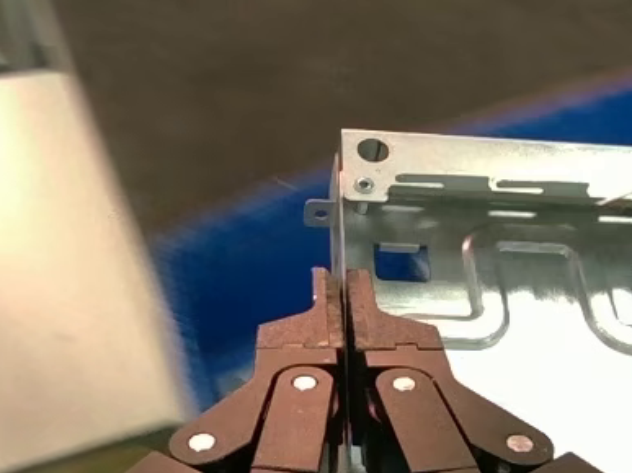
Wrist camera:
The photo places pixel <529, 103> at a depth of 59.8 cm.
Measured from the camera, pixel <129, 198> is 46.9 cm away.
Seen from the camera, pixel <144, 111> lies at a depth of 53.8 cm.
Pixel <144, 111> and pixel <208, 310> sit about 28.9 cm from each other.
